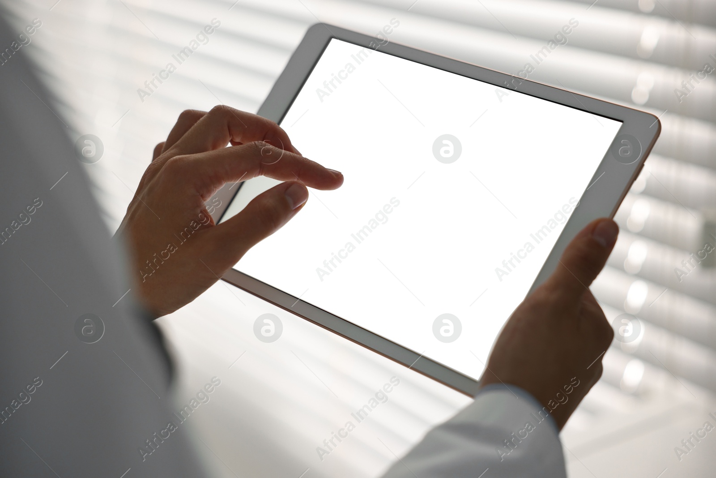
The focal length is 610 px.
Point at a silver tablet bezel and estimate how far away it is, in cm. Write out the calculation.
Position in the image: (585, 213)
Endpoints: (216, 221), (660, 131)
Size in the image = √((660 − 216)² + (221 − 131)²) = 453 px
True size ≈ 28.0 cm
Depth = focal length × true size ÷ size in the image = 610 × 28.0 ÷ 453 = 37.7 cm
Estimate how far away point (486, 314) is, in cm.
36.6
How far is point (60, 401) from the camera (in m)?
0.211
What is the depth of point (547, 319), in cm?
34.4
